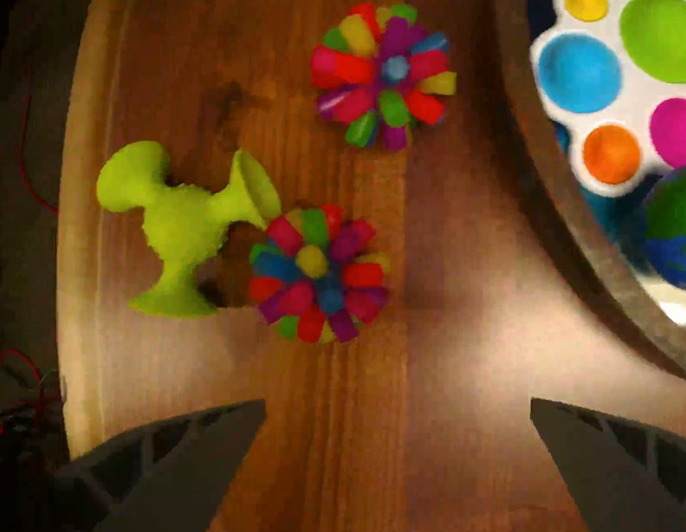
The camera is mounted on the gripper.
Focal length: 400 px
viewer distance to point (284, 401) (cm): 25.4
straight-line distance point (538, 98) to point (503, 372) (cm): 15.3
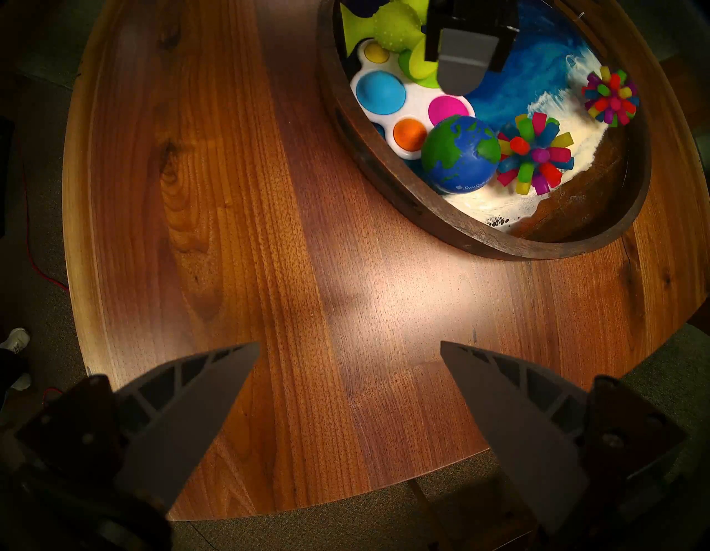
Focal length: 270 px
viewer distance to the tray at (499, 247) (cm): 22.1
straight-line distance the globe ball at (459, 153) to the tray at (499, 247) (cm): 8.5
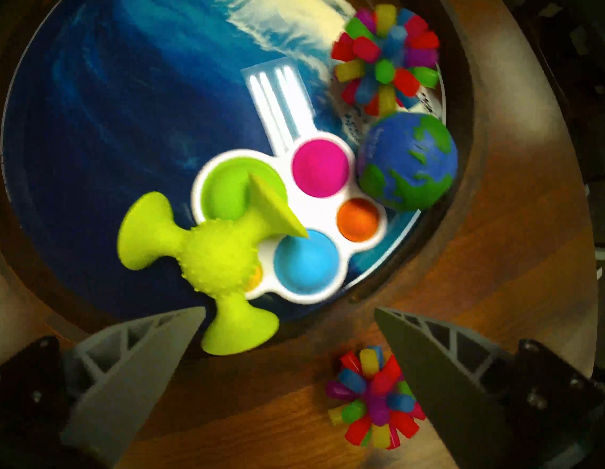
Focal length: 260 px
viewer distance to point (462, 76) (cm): 19.1
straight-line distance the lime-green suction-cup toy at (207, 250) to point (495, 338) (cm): 28.6
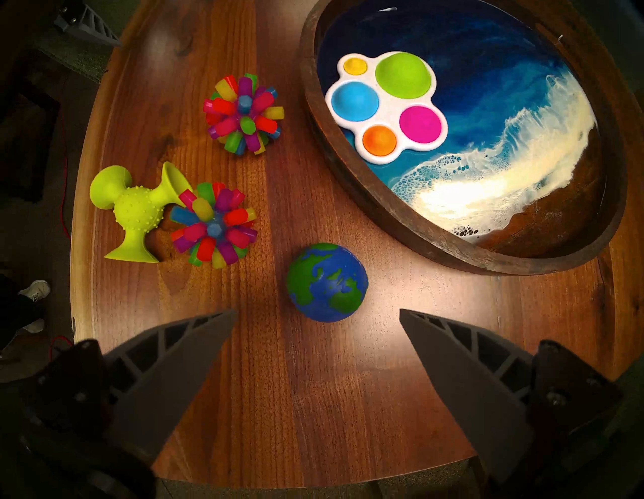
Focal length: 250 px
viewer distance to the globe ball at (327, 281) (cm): 17.2
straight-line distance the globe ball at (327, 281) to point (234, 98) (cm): 17.7
